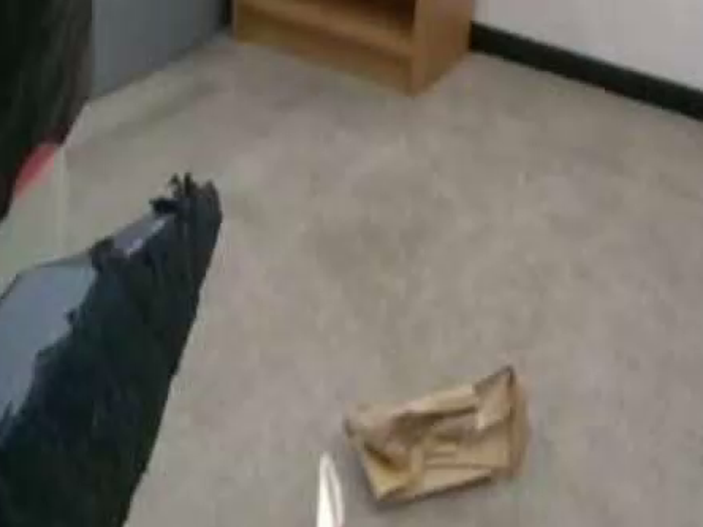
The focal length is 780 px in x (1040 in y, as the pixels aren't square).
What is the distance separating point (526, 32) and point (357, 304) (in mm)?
908

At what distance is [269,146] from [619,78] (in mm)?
785

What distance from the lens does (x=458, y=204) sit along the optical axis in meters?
1.139

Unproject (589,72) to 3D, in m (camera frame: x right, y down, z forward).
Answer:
(0.513, -0.310, 1.595)

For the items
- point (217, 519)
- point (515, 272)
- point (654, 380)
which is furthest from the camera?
point (515, 272)

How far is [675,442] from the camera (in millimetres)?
774

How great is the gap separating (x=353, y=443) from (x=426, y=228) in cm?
38.1

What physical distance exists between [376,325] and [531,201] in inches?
15.12

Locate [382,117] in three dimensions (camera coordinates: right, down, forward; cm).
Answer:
(5.8, -19.4, 136.2)

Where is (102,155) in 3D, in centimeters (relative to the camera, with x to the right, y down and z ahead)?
(-34.4, -11.6, 114.9)

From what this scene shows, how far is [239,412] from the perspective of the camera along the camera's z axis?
0.771m

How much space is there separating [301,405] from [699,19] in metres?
1.111

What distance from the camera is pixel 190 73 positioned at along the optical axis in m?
1.424

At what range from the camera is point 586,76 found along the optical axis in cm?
159.9

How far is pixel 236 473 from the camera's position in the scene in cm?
71.2

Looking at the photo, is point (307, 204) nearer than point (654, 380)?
No

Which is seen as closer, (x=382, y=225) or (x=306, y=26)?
(x=382, y=225)

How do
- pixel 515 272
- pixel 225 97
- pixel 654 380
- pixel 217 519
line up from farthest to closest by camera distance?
pixel 225 97, pixel 515 272, pixel 654 380, pixel 217 519

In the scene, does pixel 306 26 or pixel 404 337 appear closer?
pixel 404 337

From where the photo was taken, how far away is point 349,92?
1.439 m

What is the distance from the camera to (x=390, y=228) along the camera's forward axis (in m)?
1.065

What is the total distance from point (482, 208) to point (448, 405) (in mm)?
484

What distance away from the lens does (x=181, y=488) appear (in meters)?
0.697
